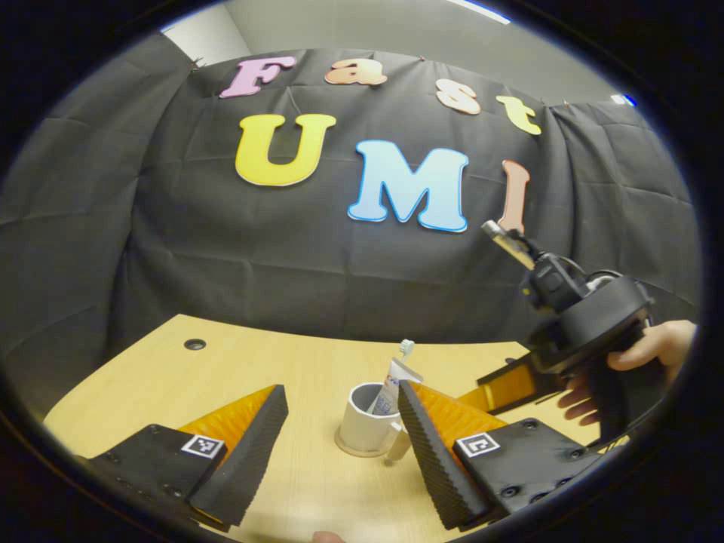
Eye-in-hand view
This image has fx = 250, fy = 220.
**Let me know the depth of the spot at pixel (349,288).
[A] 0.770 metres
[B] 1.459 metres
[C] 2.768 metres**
[A]

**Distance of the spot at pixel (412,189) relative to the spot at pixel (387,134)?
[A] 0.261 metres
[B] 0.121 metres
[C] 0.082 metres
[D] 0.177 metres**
[A]

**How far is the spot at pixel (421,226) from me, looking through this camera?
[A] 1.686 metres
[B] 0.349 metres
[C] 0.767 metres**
[C]

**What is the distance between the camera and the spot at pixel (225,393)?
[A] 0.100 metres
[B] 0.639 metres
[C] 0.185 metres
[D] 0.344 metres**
[D]

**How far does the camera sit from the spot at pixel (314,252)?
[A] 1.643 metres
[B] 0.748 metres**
[B]

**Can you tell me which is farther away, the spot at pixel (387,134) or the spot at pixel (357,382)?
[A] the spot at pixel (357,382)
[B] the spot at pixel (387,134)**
[B]

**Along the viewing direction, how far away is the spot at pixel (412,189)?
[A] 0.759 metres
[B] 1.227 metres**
[A]

